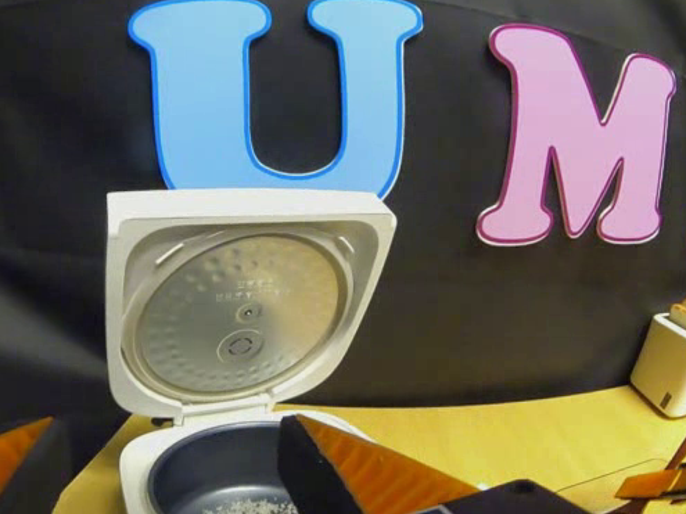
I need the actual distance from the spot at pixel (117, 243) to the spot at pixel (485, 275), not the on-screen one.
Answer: ~0.473 metres
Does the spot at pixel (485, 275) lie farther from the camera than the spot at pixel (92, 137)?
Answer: yes
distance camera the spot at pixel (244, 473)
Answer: ~0.423 metres
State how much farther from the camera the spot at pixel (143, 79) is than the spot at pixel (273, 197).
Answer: ~0.102 metres
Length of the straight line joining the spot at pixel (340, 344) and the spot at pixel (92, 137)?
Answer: ~0.396 metres
